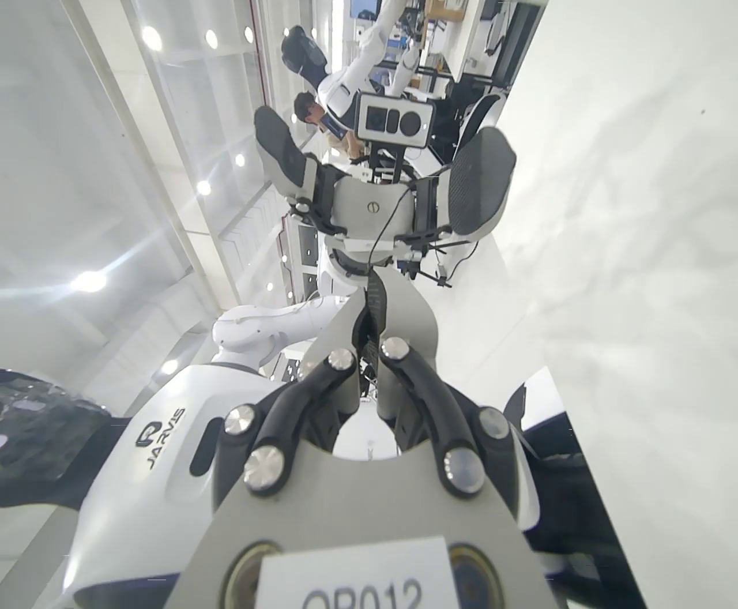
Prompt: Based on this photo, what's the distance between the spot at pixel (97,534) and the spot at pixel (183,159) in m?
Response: 3.94 m

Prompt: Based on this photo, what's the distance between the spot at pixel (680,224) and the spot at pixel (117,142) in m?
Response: 4.28 m

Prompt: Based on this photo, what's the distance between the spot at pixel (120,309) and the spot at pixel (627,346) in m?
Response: 4.55 m

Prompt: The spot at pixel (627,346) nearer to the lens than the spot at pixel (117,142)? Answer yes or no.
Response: yes

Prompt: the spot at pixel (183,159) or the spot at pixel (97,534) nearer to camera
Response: the spot at pixel (97,534)

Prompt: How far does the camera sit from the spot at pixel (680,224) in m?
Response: 0.16 m

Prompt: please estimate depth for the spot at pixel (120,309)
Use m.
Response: 3.18 m

